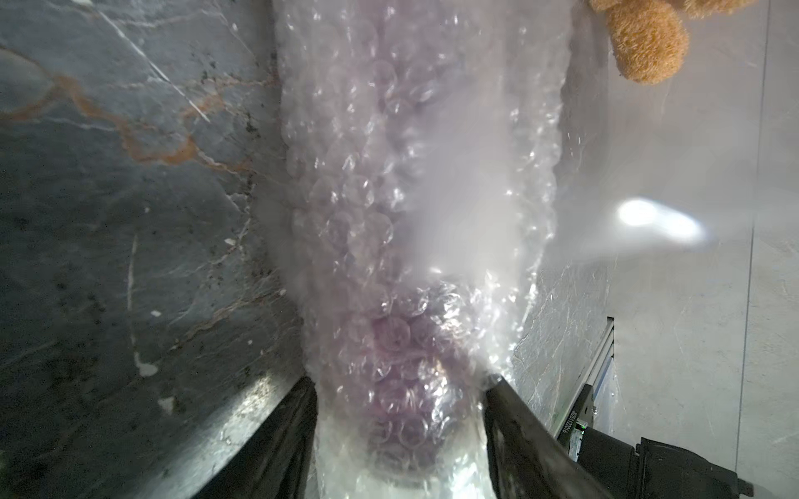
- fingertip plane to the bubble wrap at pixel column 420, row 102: 2.0 cm.
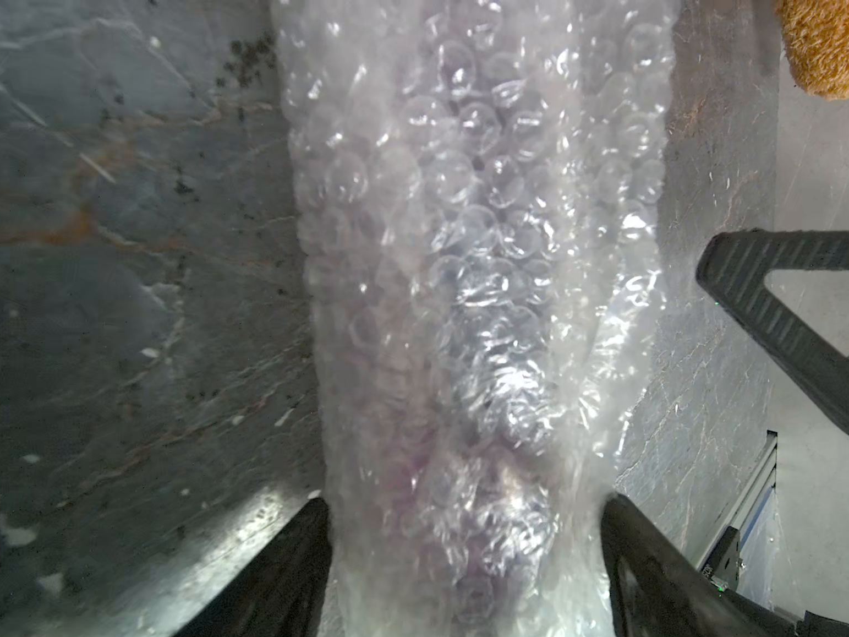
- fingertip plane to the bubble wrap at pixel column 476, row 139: 1.8 cm.
